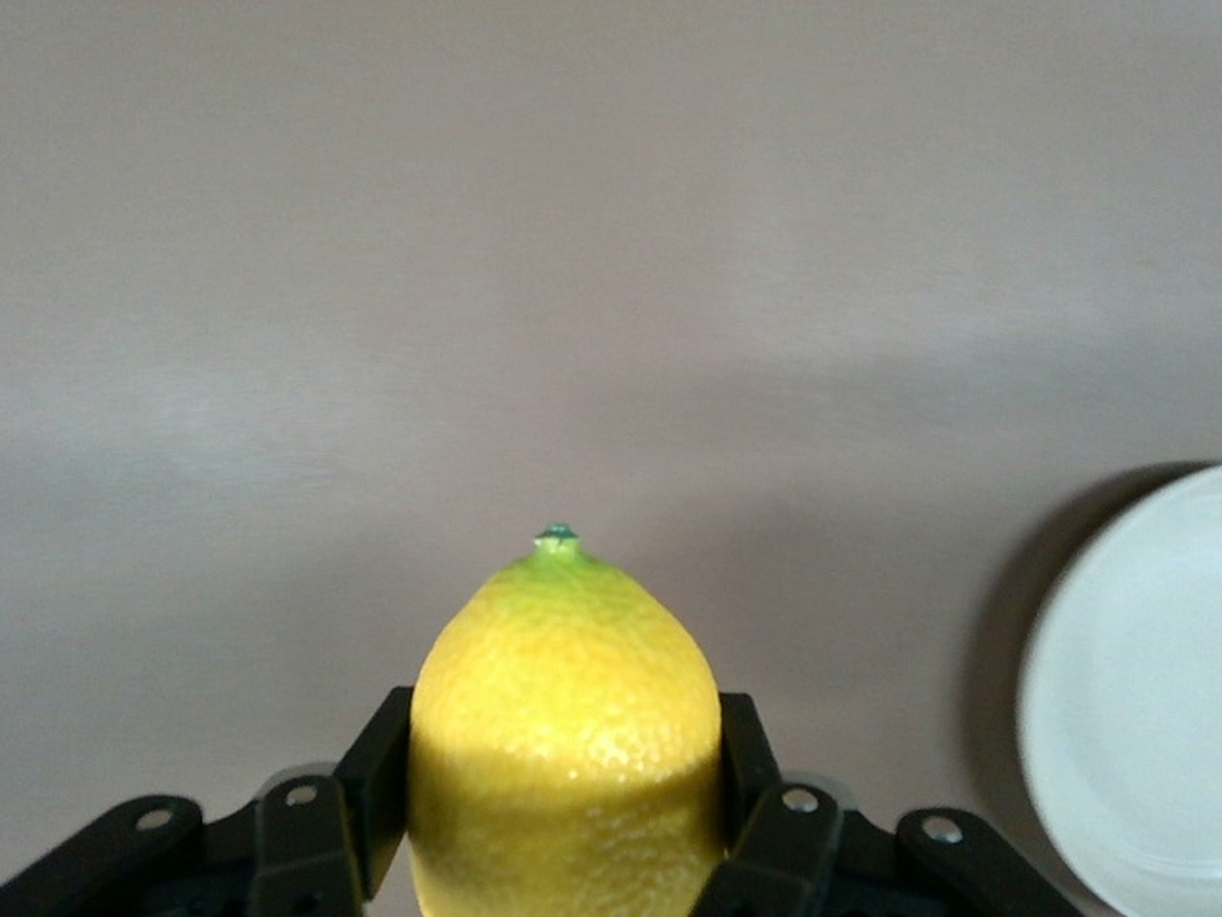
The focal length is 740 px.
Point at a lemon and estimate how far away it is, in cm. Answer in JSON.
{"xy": [566, 744], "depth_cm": 11.3}
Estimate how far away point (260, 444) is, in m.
0.283
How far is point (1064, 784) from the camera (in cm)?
29.3
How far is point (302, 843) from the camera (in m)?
0.098
